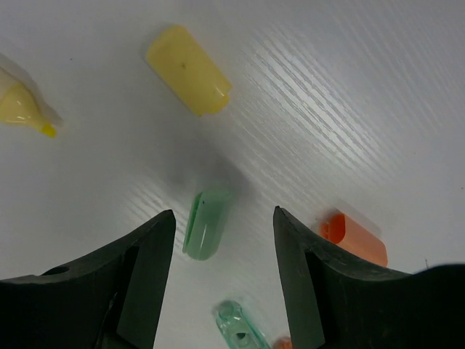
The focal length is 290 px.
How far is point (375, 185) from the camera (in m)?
0.18
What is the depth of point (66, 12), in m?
0.14
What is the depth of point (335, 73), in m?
0.15
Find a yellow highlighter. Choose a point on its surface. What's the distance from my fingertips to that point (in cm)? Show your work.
Where the fingertips would meet: at (223, 213), depth ~ 14.9 cm
Yellow highlighter: at (175, 54), depth ~ 13.1 cm
Ahead = object depth - fingertip depth = 13.1 - 14.9 = -1.8 cm
Right of the fingertips ~ -2.2 cm
Down from the fingertips ~ -7.5 cm
Total distance = sqrt(ahead**2 + right**2 + down**2) = sqrt((-1.8)**2 + (-2.2)**2 + (-7.5)**2) = 8.0 cm
